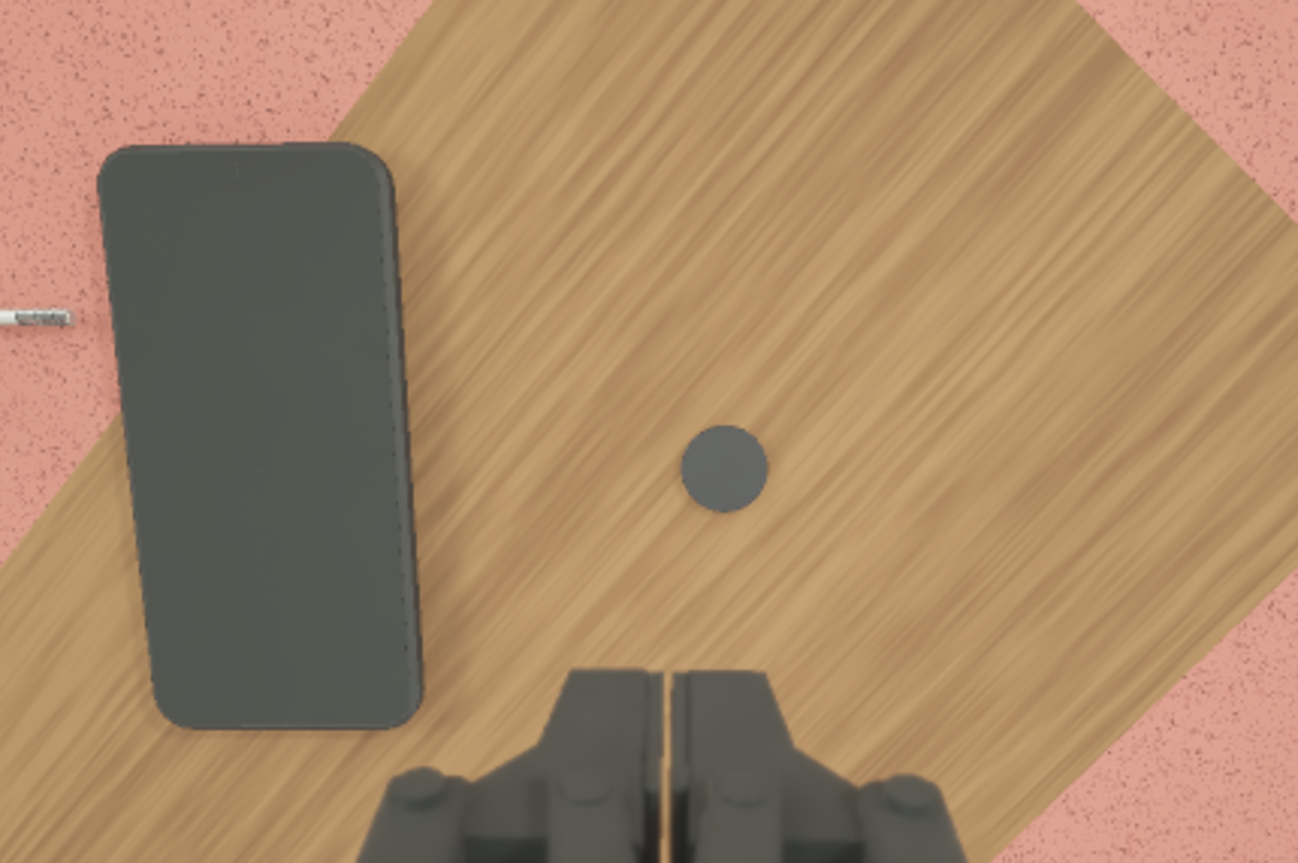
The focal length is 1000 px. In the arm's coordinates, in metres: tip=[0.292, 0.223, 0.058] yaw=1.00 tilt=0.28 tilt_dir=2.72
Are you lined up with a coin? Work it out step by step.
Coin: at (722, 469)
Going straight down, the gripper lands at: (693, 542)
Gap right in the image ~ 0.007 m
Gap up in the image ~ 0.019 m
Image right, in the arm's axes = (cos(yaw), sin(yaw)) = (cos(1.00), sin(1.00)) = (0.540, 0.841)
Image up, in the arm's axes = (-sin(yaw), cos(yaw)) = (-0.841, 0.540)
Move = gap right * image right + gap up * image up = 0.007 * (0.540, 0.841) + 0.019 * (-0.841, 0.540) = (-0.012, 0.016) m
Target = tip + move = (0.292, 0.223) + (-0.012, 0.016) = (0.280, 0.239) m
Length of the move = sqrt((-0.012)**2 + 0.016**2) = 0.02000 m
Lined up (within 0.02 m)? 0.02000 >= 0.02, so no
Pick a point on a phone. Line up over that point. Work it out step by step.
Phone: at (267, 433)
Going straight down, the gripper lands at: (693, 542)
Gap right in the image ~ -0.104 m
Gap up in the image ~ 0.026 m
Image right, in the arm's axes = (cos(yaw), sin(yaw)) = (cos(1.00), sin(1.00)) = (0.540, 0.841)
Image up, in the arm's axes = (-sin(yaw), cos(yaw)) = (-0.841, 0.540)
Move = gap right * image right + gap up * image up = -0.104 * (0.540, 0.841) + 0.026 * (-0.841, 0.540) = (-0.078, -0.073) m
Target = tip + move = (0.292, 0.223) + (-0.078, -0.073) = (0.214, 0.150) m
Length of the move = sqrt((-0.078)**2 + (-0.073)**2) = 0.107 m
Already lined up (within 0.02 m)? 0.107 >= 0.02, so no
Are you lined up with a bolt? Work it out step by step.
Bolt: at (16, 318)
Going straight down, the gripper lands at: (693, 542)
Gap right in the image ~ -0.165 m
Gap up in the image ~ 0.052 m
Image right, in the arm's axes = (cos(yaw), sin(yaw)) = (cos(1.00), sin(1.00)) = (0.540, 0.841)
Image up, in the arm's axes = (-sin(yaw), cos(yaw)) = (-0.841, 0.540)
Move = gap right * image right + gap up * image up = -0.165 * (0.540, 0.841) + 0.052 * (-0.841, 0.540) = (-0.133, -0.111) m
Target = tip + move = (0.292, 0.223) + (-0.133, -0.111) = (0.159, 0.112) m
Length of the move = sqrt((-0.133)**2 + (-0.111)**2) = 0.173 m
Lined up (within 0.02 m)? 0.173 >= 0.02, so no
